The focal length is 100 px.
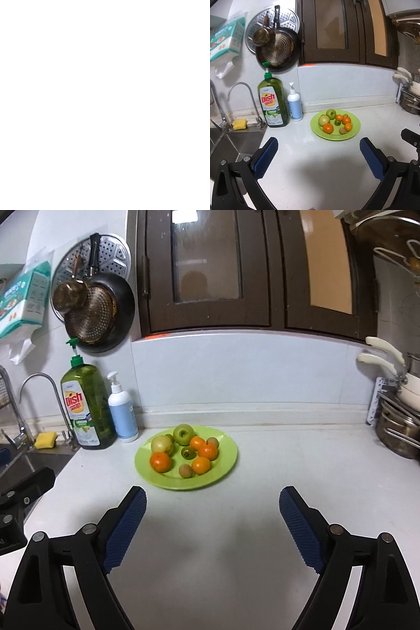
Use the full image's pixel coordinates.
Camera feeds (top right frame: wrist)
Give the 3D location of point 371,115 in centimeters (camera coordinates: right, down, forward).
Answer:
(31.0, 5.7, 47.7)

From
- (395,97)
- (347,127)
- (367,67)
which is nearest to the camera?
(347,127)

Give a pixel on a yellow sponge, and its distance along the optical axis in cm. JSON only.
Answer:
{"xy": [239, 124], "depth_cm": 44.3}

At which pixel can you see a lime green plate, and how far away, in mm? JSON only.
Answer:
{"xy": [355, 129], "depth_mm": 372}

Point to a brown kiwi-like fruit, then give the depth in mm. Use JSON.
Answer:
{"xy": [342, 130], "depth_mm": 365}

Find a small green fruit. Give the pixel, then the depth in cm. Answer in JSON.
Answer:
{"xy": [338, 122], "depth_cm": 41.7}

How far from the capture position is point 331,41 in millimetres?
486

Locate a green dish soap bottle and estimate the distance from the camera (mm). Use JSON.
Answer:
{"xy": [273, 103], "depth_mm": 383}

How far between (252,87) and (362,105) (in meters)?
0.66

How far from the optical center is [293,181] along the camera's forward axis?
0.21m

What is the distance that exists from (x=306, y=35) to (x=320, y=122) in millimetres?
460

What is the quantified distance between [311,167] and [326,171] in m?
0.05

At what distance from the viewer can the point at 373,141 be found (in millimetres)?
316

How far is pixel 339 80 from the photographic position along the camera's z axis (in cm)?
50.8

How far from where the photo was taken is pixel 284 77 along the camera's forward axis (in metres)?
0.47

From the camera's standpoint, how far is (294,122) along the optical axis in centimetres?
47.4

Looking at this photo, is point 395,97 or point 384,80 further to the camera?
point 395,97

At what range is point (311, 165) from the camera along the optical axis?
10.21 inches

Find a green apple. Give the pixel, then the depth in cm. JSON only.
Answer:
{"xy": [330, 113], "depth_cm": 44.9}

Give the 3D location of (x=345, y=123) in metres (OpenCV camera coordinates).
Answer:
(0.132, 0.081, 0.407)

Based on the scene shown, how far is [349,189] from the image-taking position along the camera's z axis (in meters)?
0.17

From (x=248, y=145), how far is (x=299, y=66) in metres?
0.46

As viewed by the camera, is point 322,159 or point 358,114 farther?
point 358,114
